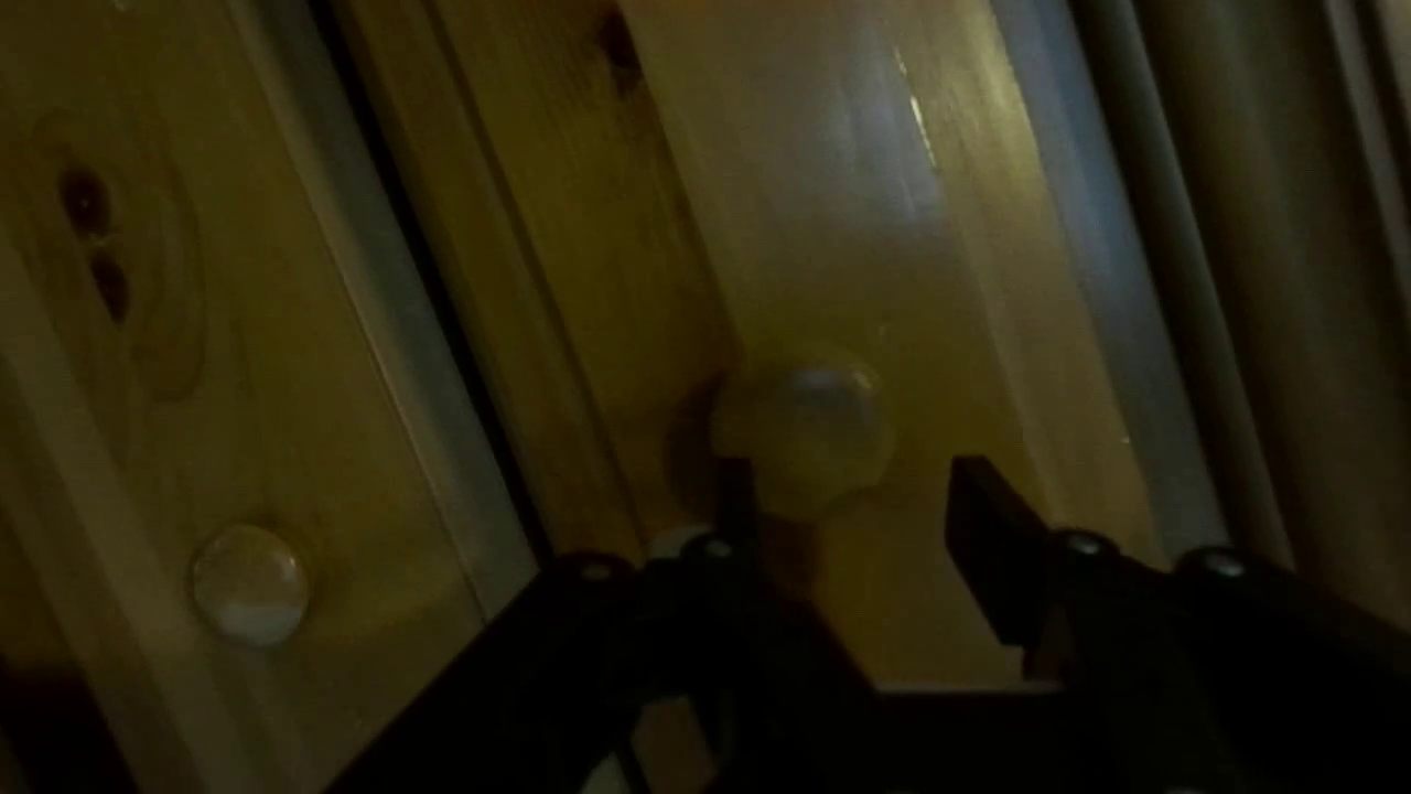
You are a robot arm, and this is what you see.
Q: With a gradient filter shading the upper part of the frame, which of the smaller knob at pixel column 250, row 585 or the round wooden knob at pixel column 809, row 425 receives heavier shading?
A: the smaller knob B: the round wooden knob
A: B: the round wooden knob
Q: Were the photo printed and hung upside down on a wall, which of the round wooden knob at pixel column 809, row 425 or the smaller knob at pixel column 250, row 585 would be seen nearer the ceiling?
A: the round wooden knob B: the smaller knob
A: B: the smaller knob
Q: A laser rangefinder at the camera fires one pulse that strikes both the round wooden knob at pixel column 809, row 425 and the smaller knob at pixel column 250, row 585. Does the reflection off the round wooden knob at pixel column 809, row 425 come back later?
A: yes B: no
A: B: no
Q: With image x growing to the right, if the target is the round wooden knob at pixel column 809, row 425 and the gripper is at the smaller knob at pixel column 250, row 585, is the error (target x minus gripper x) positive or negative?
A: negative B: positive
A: B: positive
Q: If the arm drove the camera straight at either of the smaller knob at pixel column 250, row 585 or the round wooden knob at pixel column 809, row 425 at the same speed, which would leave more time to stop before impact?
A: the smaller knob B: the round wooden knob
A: A: the smaller knob
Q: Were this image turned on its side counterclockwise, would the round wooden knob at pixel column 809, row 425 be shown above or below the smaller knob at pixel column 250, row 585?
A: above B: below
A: A: above
